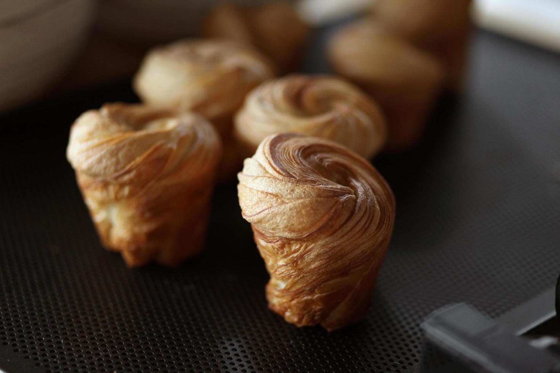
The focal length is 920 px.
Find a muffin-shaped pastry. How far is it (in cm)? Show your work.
Location: (316, 227)
Opposite edges: (294, 134), (340, 327)
Apparent size = √((340 − 294)² + (327 − 134)²) = 198 px
Physical size ≈ 9.0 cm
Depth = focal length × physical size ÷ apparent size = 920 × 9.0 ÷ 198 = 41.8 cm
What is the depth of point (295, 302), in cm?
43.6
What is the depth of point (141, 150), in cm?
45.1
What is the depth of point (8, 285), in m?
0.47
